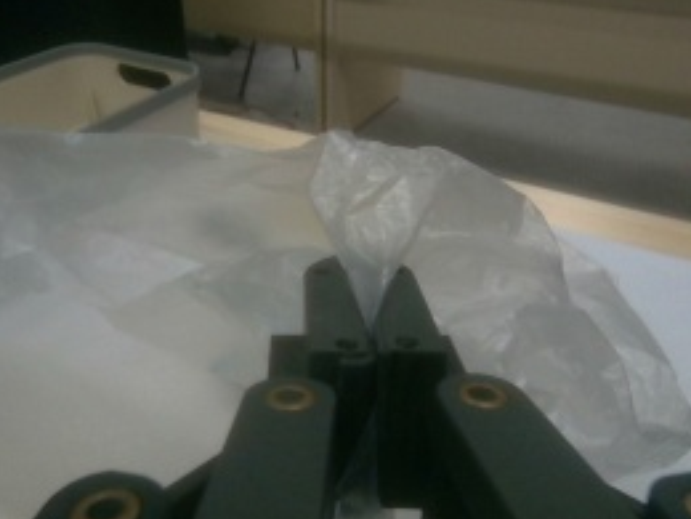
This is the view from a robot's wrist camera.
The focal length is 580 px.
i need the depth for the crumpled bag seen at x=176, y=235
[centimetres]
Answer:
I'd estimate 18.4 centimetres.
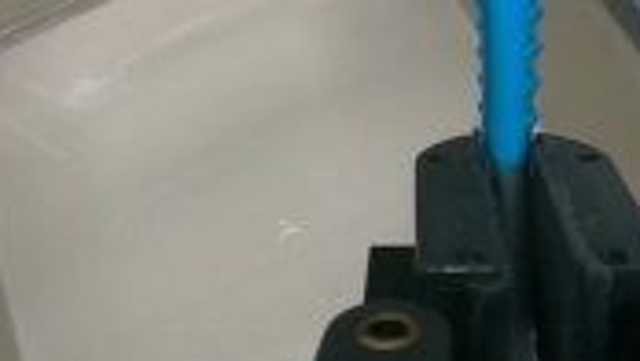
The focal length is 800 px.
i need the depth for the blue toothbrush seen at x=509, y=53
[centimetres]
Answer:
I'd estimate 8.5 centimetres.
